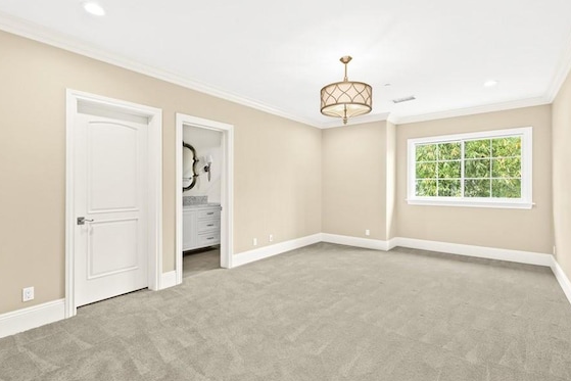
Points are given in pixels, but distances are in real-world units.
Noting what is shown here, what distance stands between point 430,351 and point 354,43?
2749mm

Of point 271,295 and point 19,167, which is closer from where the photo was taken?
point 19,167

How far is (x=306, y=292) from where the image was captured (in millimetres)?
3598

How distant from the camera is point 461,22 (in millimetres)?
2537

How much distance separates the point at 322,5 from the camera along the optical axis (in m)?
2.31

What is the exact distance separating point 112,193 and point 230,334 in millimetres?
2024

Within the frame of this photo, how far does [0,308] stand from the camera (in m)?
2.55

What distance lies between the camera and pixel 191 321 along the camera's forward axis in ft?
9.33

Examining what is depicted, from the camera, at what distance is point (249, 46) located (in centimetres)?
302

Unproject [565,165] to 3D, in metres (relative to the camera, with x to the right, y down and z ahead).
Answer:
(3.27, -0.29, 3.51)

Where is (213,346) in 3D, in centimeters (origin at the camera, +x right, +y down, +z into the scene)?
(-56, 122, 241)

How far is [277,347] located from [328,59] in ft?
9.38

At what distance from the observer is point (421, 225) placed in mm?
5857

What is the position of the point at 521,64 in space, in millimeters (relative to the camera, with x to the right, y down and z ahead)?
(2680, -1428, 3397)

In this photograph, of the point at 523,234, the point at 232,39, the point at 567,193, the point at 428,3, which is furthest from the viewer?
the point at 523,234

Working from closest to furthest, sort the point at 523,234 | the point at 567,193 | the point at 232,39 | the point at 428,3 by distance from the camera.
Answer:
1. the point at 428,3
2. the point at 232,39
3. the point at 567,193
4. the point at 523,234

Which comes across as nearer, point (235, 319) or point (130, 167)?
point (235, 319)

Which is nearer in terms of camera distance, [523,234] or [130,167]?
[130,167]

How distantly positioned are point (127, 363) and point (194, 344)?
1.55 ft

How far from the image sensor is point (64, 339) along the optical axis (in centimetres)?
251

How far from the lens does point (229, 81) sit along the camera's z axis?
402cm

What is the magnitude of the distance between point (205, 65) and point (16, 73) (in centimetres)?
171

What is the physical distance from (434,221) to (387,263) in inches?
60.6
